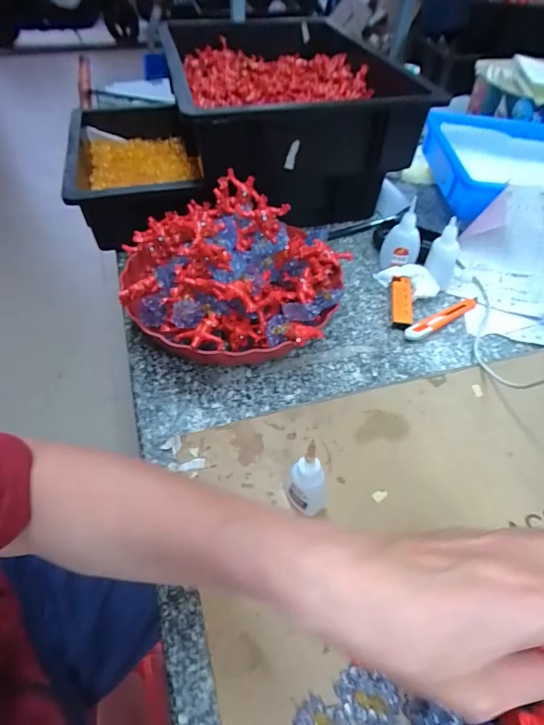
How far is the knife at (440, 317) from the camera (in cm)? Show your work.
Opposite edges: (405, 338), (476, 300)
True size across the view ≈ 9.6 cm
Size in pixels = √((476 − 405)² + (338 − 300)²) = 81 px
Focal length ≈ 420 px
Distance from the camera = focal length × true size / size in pixels = 420 × 9.6 / 81 = 49.8 cm
